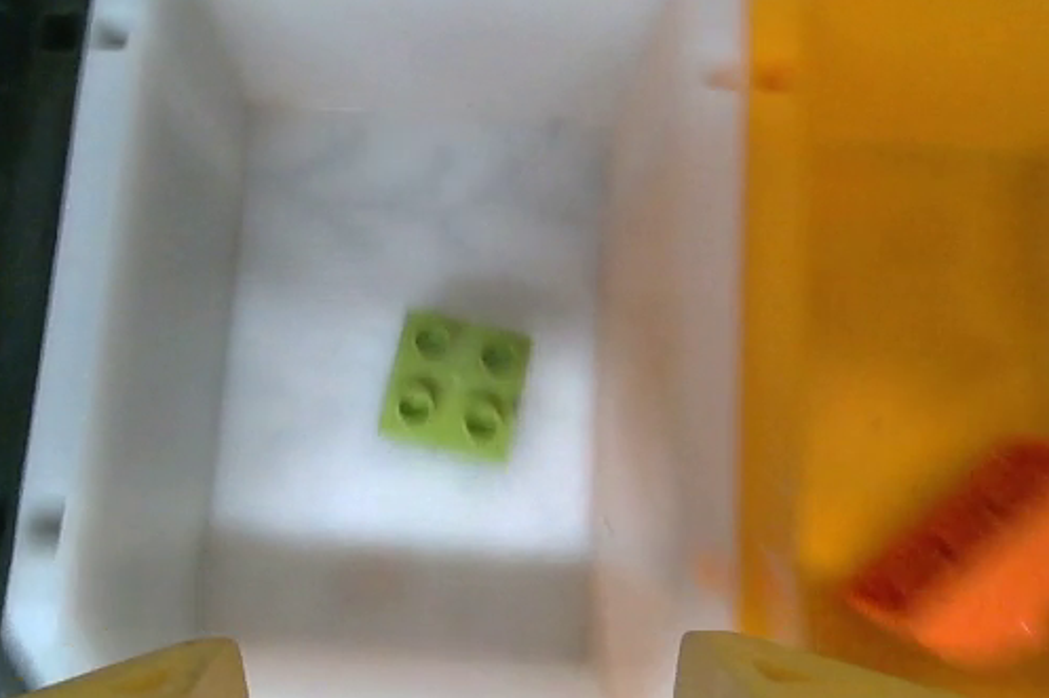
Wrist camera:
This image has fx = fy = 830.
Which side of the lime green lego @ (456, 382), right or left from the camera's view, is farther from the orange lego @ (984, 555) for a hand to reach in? left
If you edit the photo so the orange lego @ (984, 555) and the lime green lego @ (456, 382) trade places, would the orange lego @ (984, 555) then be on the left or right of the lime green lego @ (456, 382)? left
